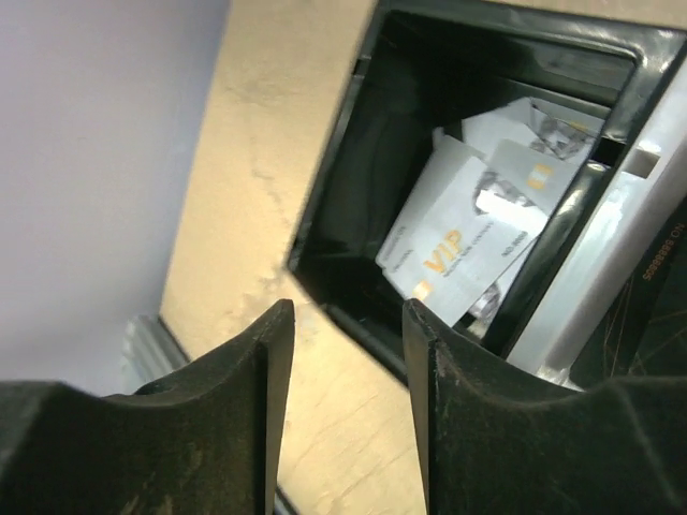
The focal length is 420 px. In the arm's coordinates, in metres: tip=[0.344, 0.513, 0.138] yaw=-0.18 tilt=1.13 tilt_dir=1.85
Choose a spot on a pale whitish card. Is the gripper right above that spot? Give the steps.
Pale whitish card: at (480, 224)
Spot straight below the gripper: (478, 300)
Error right in the image ~ 0.003 m
Error up in the image ~ 0.039 m
Image right, in the arm's axes = (cos(yaw), sin(yaw)) = (cos(-0.18), sin(-0.18)) = (0.984, -0.179)
Image up, in the arm's axes = (-sin(yaw), cos(yaw)) = (0.179, 0.984)
Move = error right * image right + error up * image up = 0.003 * (0.984, -0.179) + 0.039 * (0.179, 0.984) = (0.010, 0.038) m
Target = tip + move = (0.344, 0.513) + (0.010, 0.038) = (0.354, 0.551) m
Distance to move = sqrt(0.010**2 + 0.038**2) = 0.039 m
Lined up (within 0.02 m)? 0.039 >= 0.02, so no
